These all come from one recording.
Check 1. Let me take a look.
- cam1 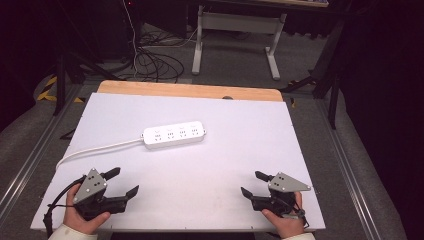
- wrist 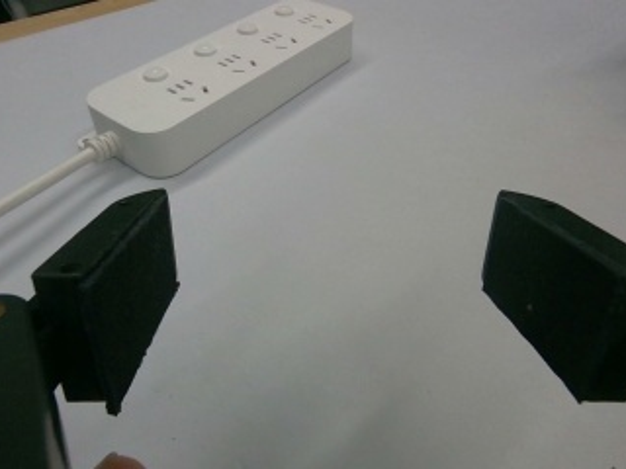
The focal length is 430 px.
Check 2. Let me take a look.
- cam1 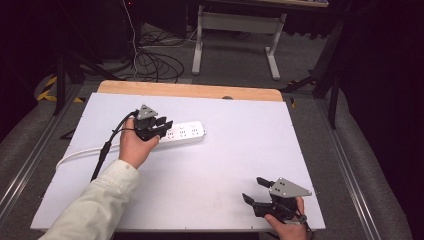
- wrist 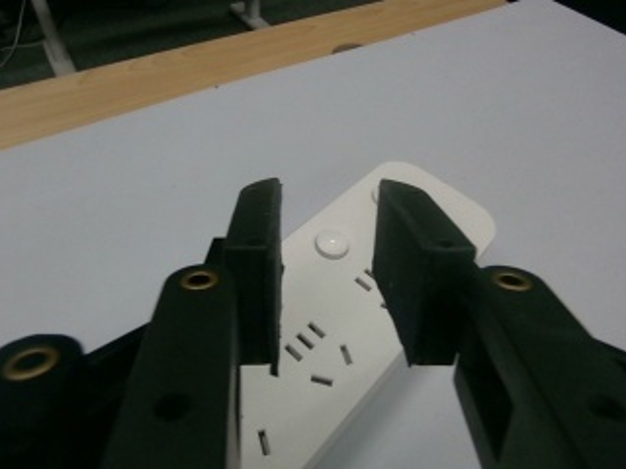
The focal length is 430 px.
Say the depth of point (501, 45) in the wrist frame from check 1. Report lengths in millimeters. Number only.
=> 367
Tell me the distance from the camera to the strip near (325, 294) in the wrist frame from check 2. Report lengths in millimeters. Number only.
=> 175
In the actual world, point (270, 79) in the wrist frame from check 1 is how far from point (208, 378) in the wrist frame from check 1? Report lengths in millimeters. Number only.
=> 191
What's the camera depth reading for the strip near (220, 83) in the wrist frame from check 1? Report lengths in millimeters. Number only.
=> 255
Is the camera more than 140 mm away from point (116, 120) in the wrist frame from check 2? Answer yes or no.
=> Yes
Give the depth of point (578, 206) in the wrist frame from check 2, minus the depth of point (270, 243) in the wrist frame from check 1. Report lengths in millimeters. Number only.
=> 57
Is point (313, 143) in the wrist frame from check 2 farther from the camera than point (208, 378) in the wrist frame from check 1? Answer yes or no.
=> Yes
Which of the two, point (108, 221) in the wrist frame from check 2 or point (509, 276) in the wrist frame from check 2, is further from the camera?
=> point (108, 221) in the wrist frame from check 2
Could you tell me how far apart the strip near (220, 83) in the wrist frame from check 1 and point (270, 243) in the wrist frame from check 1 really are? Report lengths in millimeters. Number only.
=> 110
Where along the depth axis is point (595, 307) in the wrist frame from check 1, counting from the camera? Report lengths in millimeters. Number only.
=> 76
